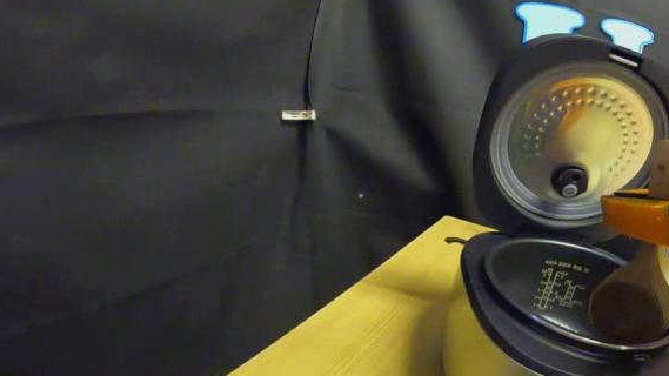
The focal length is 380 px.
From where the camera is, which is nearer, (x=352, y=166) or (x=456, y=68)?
(x=456, y=68)

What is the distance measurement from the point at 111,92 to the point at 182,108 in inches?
6.63

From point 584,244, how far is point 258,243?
78.1cm

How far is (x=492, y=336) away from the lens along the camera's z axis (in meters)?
0.23

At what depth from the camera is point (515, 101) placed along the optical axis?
32.5 cm

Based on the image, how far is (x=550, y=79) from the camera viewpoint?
0.30 m

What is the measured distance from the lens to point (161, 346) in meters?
0.74

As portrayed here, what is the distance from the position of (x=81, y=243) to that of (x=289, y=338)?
468 millimetres

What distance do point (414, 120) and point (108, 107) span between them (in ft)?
2.29

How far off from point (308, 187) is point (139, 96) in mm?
553

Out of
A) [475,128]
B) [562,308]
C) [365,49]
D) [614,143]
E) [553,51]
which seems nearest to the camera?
[553,51]

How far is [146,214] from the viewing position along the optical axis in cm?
69.3

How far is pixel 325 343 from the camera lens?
15.74 inches

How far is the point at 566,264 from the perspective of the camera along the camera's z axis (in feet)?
1.22

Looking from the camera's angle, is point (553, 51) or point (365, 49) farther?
point (365, 49)

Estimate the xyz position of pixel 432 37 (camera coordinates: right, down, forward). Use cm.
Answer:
(22.6, -44.6, 86.6)

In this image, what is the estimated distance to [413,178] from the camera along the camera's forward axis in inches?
37.26

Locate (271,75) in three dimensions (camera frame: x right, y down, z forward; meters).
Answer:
(-0.161, -0.316, 0.882)

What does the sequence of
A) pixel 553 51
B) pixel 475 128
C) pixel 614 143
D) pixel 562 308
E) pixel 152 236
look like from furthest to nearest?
pixel 475 128 → pixel 152 236 → pixel 562 308 → pixel 614 143 → pixel 553 51

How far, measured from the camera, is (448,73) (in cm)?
86.1

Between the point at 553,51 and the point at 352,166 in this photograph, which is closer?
the point at 553,51

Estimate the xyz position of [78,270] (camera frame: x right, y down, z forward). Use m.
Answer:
(-0.493, 0.145, 0.577)

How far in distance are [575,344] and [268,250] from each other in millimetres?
876
